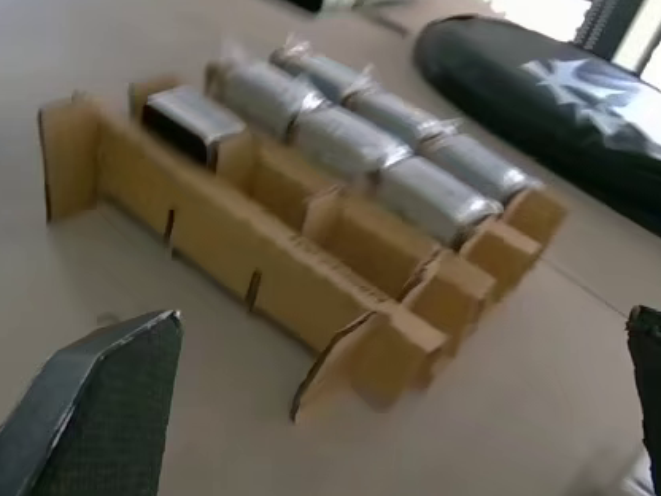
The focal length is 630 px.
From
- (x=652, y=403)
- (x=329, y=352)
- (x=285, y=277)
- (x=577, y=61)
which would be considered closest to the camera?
(x=652, y=403)

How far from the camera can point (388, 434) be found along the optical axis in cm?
21.9

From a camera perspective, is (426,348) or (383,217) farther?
(383,217)

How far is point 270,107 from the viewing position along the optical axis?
290mm

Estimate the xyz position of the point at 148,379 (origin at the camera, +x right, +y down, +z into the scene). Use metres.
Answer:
(-0.025, 0.018, 0.087)

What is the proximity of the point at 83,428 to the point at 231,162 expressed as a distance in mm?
203

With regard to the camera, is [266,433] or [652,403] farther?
[266,433]

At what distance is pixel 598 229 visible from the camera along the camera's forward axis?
0.379 m

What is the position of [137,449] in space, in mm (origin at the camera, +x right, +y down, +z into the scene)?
(-25, 27, 81)

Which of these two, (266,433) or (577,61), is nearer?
(266,433)

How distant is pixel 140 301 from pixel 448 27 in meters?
0.381

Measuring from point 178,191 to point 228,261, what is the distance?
0.034 metres

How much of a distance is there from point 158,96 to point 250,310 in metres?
0.098

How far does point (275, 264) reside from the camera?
235 mm

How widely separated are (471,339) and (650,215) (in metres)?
0.197

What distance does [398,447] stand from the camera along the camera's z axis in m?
0.215

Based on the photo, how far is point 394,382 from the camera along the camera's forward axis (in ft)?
0.712

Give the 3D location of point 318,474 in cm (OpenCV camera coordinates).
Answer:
(-0.4, 7.4, 20.0)

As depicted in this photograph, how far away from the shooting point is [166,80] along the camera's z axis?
278 mm

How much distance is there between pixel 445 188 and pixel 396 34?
0.325 meters

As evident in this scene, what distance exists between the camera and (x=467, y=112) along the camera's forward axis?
0.454 meters

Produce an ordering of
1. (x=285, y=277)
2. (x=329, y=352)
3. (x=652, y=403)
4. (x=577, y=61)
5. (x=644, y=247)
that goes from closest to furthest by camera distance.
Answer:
1. (x=652, y=403)
2. (x=329, y=352)
3. (x=285, y=277)
4. (x=644, y=247)
5. (x=577, y=61)

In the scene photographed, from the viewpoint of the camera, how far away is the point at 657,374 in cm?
8.9
